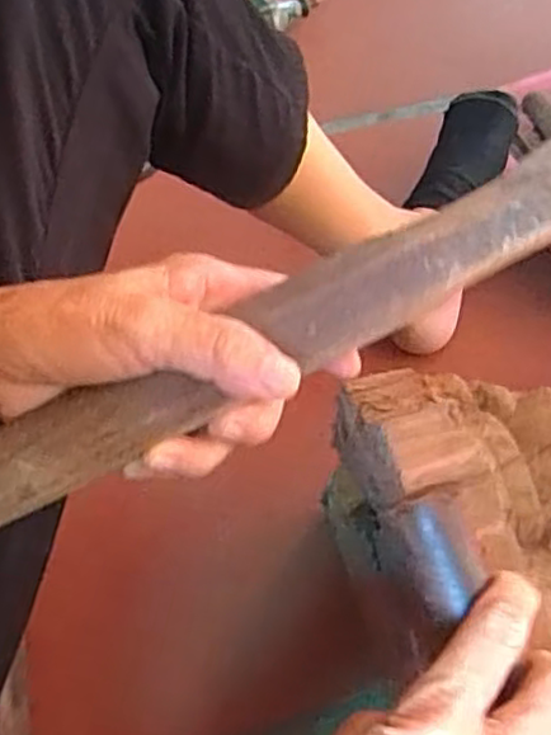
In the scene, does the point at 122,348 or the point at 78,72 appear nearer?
the point at 122,348

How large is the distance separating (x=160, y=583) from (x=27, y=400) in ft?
1.10

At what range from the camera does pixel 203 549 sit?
63.6cm

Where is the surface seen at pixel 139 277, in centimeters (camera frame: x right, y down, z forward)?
(-5.2, -3.5, 32.0)

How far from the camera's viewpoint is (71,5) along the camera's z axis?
1.177ft

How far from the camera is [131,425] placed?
0.32 meters

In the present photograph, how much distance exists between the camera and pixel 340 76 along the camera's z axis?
88.6cm

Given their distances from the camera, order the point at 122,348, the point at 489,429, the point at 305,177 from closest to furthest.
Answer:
1. the point at 122,348
2. the point at 489,429
3. the point at 305,177

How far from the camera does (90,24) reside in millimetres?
367

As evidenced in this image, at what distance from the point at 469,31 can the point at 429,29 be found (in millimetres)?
44

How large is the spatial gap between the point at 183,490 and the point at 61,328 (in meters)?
0.36

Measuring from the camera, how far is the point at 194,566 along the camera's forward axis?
63.3cm

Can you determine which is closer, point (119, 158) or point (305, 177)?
point (119, 158)

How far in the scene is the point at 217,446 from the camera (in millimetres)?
337

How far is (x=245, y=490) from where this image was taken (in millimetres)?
643

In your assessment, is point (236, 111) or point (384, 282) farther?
point (236, 111)

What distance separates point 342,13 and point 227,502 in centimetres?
58.4

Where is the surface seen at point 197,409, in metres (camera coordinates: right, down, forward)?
(-0.029, 0.014, 0.318)

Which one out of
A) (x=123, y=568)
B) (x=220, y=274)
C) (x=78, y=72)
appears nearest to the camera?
(x=220, y=274)

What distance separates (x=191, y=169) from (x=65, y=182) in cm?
12.6

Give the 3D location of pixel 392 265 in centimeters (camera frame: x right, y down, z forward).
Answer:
(4.4, -3.8, 31.1)

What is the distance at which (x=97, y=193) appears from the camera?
40.4 centimetres

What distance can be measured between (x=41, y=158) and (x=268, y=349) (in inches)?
5.79
